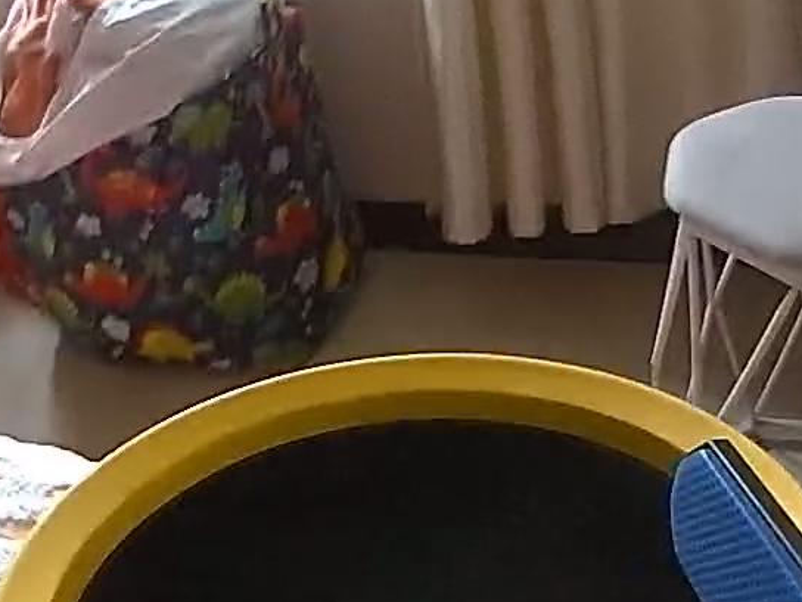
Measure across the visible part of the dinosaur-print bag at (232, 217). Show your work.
Actual span ~ 49.9 cm
Opposite edges: (67, 332), (331, 149)
Span in pixels = sqrt((331 - 67)**2 + (332 - 149)**2) = 321 px
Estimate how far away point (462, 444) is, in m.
0.366
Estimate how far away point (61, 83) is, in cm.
118.0
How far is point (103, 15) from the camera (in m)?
1.149
